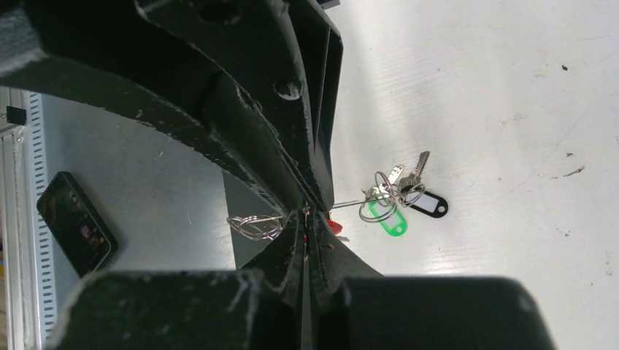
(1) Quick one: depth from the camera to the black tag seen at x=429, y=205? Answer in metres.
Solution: The depth is 0.318 metres.
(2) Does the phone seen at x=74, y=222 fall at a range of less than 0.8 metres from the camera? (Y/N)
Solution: Y
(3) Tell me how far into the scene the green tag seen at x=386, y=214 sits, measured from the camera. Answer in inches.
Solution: It's 13.0 inches away.
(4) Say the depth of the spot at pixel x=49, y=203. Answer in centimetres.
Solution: 48.7 centimetres.
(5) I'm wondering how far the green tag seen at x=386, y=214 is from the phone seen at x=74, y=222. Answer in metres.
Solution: Estimated: 0.454 metres.
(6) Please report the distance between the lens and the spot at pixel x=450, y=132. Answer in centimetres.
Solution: Roughly 31.6 centimetres from the viewpoint.
